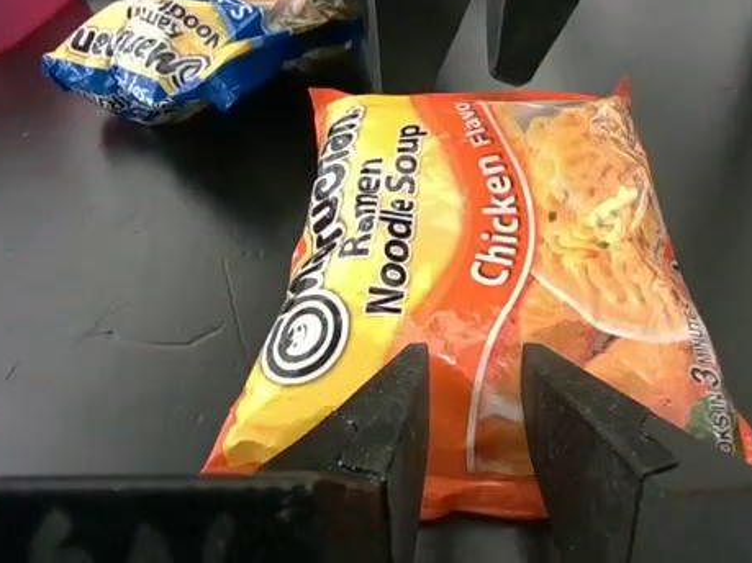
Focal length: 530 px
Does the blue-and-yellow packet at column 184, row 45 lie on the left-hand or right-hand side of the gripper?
left
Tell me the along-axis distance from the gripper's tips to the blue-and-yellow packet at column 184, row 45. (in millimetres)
139 mm
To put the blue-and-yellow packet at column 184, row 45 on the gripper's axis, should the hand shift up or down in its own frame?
up
